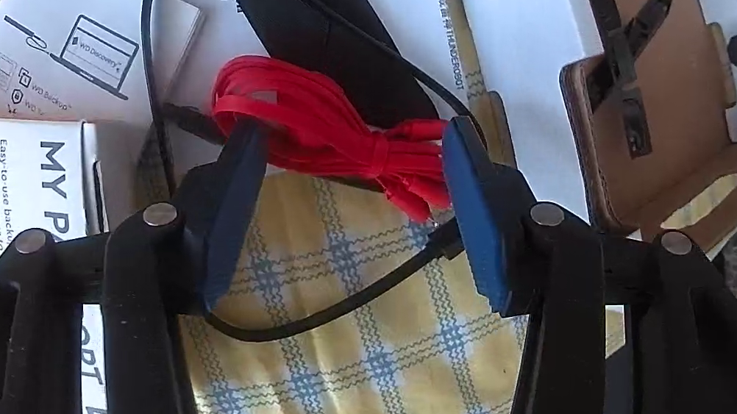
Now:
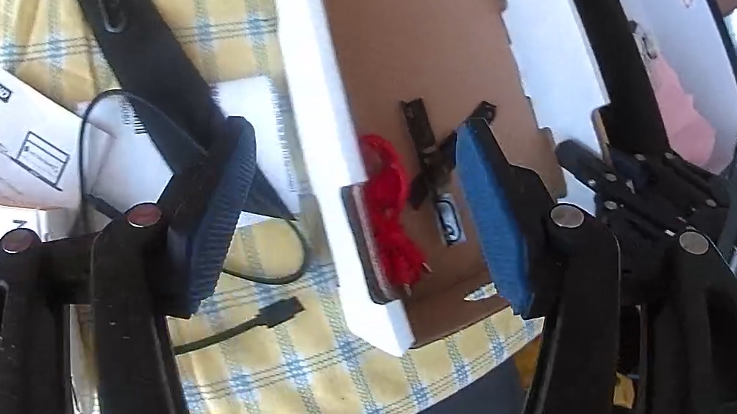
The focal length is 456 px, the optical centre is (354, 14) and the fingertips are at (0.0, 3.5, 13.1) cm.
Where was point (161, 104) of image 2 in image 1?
out of view
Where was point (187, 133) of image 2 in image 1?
[316, 3]
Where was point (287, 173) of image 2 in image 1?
[453, 62]
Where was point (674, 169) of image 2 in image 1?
out of view
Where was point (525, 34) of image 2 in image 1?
out of view
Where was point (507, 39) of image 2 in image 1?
out of view
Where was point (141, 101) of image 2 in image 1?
out of view
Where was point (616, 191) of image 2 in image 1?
out of view
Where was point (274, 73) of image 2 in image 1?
out of view
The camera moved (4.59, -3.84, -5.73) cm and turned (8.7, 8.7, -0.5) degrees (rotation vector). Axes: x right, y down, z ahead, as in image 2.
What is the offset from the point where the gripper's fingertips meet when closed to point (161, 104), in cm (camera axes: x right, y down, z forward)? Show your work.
Match in image 1: out of view, so can't triangulate
Depth ≈ 20.7 cm
Right of the camera ≈ -9.5 cm
Down from the camera ≈ 4.4 cm
From the fingertips = (right, down, depth) - fingertips = (-9.5, 4.4, 20.7) - (0.0, 3.5, 13.1) = (-9.5, 0.9, 7.6) cm
Would the fingertips close on that exact spot? no
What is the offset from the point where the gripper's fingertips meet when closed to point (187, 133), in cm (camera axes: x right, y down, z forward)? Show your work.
Match in image 1: (316, 3)
Lens distortion: too large to triangulate
Depth ≈ 20.4 cm
Right of the camera ≈ -8.0 cm
Down from the camera ≈ 5.8 cm
From the fingertips = (right, down, depth) - fingertips = (-8.0, 5.8, 20.4) - (0.0, 3.5, 13.1) = (-8.0, 2.3, 7.3) cm
Would the fingertips close on that exact spot? no
